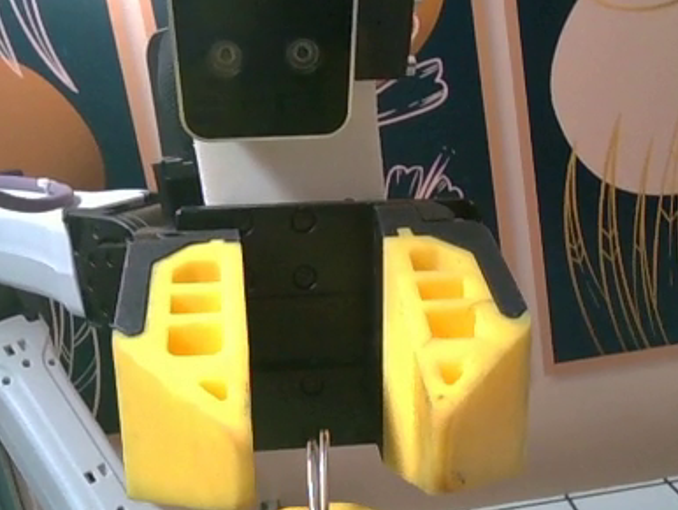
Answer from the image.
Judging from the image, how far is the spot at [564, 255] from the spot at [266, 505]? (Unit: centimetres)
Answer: 42.6 cm
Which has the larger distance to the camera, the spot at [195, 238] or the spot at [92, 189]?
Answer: the spot at [92, 189]
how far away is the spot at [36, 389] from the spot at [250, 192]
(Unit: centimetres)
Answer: 32.5 cm
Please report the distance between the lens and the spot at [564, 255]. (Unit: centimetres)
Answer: 73.8 cm
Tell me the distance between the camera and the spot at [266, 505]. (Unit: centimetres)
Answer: 76.8 cm
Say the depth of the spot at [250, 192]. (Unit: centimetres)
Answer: 19.4 cm
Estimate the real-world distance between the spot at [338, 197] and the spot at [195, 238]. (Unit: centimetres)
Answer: 4.7 cm
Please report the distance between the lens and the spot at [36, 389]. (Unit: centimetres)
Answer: 44.5 cm
